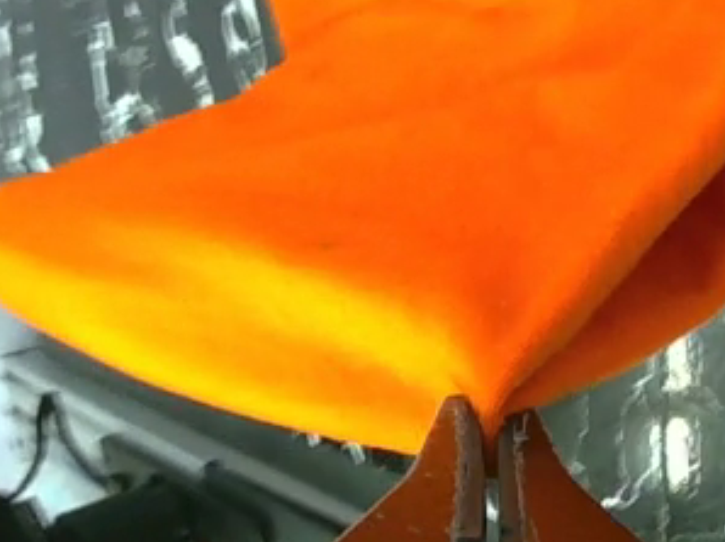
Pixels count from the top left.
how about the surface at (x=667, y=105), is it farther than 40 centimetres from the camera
No
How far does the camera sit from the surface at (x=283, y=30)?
In camera coordinates, the surface at (x=283, y=30) has a depth of 35.8 centimetres.
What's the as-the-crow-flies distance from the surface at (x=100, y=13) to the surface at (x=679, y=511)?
Taking depth into account, the surface at (x=100, y=13) and the surface at (x=679, y=511) are 40.3 centimetres apart.
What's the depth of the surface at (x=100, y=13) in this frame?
The camera sees the surface at (x=100, y=13) at a depth of 53.0 centimetres.
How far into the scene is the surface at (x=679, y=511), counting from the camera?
The surface at (x=679, y=511) sits 27.4 centimetres from the camera.
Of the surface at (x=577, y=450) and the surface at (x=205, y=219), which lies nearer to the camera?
Of the two, the surface at (x=577, y=450) and the surface at (x=205, y=219), the one nearest the camera is the surface at (x=205, y=219).
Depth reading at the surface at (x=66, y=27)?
The surface at (x=66, y=27) is at a depth of 57.0 centimetres.
